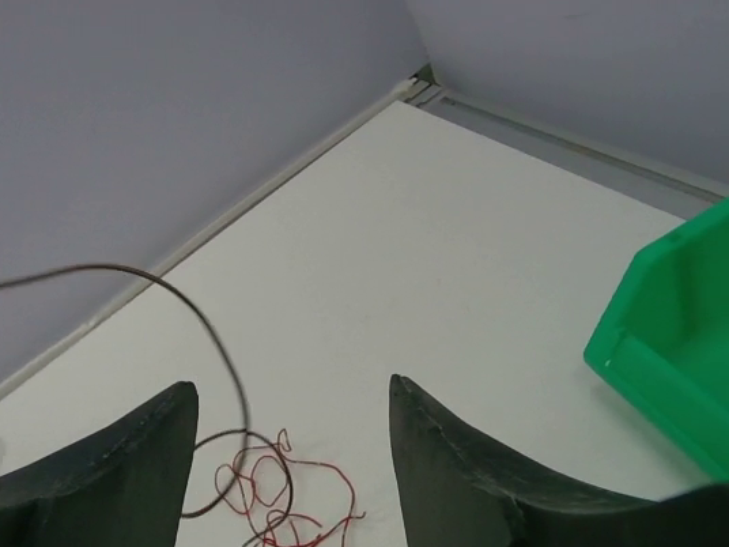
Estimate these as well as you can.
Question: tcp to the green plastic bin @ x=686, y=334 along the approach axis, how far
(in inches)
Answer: 4.0 inches

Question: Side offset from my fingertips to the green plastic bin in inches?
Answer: Right by 8.4 inches

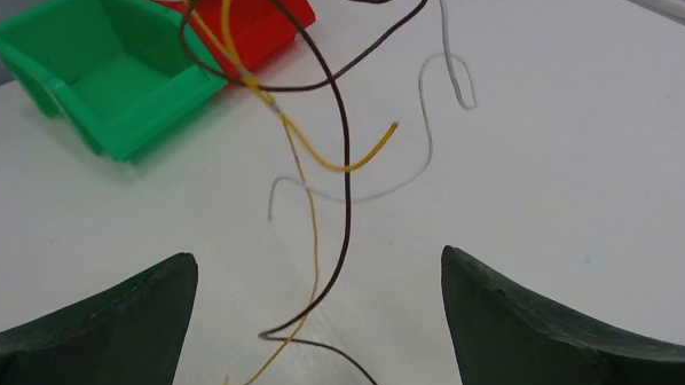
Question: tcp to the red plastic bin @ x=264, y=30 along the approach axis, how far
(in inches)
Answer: 12.7 inches

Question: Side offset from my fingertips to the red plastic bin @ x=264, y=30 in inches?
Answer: Left by 2.3 inches

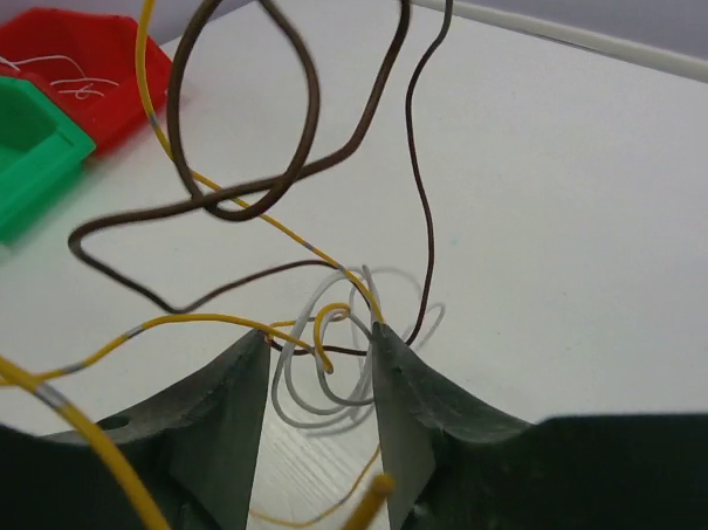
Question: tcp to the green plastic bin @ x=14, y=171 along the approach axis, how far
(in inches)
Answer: 8.4 inches

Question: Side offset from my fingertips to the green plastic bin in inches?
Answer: Left by 9.6 inches

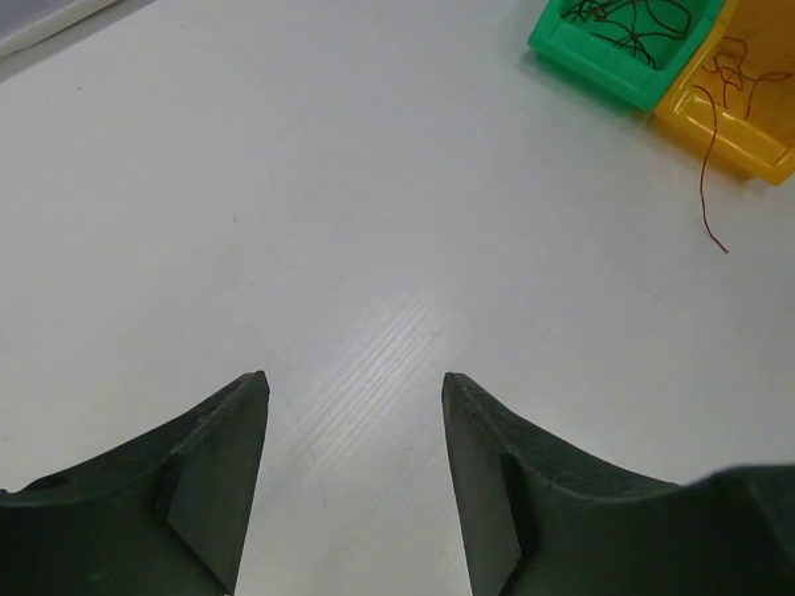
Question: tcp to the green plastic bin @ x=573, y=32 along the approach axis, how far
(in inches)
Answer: 14.8 inches

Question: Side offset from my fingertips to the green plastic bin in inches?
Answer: Right by 6.8 inches

